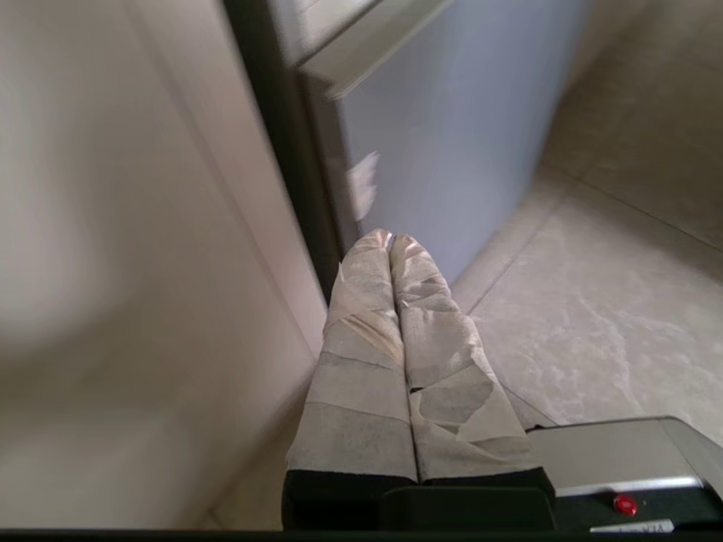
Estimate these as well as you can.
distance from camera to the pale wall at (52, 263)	39.5 centimeters
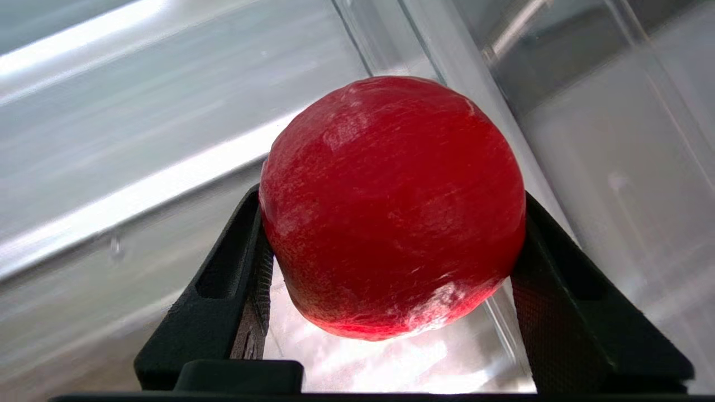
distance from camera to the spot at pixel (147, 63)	22.9 centimeters
